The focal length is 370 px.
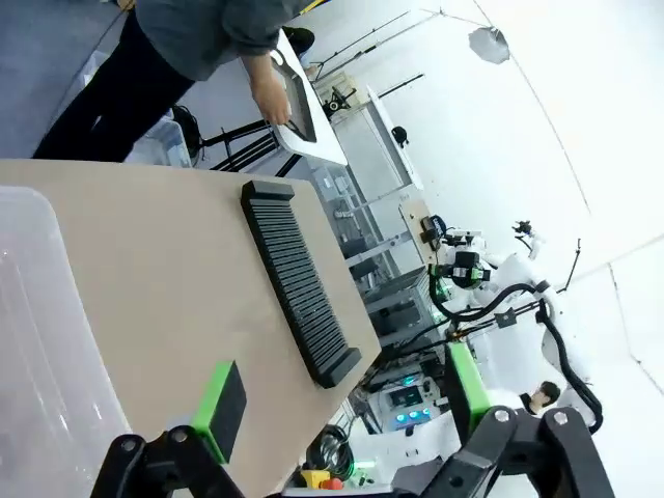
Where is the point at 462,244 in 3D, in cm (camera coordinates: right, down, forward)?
(31.7, -5.7, 92.8)

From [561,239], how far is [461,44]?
2.693 m

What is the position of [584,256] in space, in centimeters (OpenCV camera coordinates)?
(290.1, -11.6, 377.3)

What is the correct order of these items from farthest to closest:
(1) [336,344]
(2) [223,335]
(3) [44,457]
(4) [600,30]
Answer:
(4) [600,30]
(1) [336,344]
(2) [223,335]
(3) [44,457]

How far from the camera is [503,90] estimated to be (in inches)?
151.81

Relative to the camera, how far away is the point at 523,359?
236.9cm

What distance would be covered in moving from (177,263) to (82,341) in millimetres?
286

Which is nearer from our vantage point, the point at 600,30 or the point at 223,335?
the point at 223,335

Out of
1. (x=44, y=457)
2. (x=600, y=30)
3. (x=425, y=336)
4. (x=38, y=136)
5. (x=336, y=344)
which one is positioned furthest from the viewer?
(x=600, y=30)

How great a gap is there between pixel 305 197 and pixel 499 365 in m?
2.072

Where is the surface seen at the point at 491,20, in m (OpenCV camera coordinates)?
(1.914, -3.099, 3.726)

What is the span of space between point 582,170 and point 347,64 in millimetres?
3303

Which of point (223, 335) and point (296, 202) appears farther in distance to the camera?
point (296, 202)

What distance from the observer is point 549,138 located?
3.743 metres

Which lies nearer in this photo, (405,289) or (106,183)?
(106,183)

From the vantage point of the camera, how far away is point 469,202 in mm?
4235

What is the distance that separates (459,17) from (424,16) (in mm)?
456

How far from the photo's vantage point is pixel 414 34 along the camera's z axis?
414.3 cm

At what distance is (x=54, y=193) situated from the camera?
0.395m

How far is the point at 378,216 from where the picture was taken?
4515 mm

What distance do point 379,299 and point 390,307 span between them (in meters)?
0.107

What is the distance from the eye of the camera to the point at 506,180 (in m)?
4.023

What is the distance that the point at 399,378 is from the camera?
286.5cm
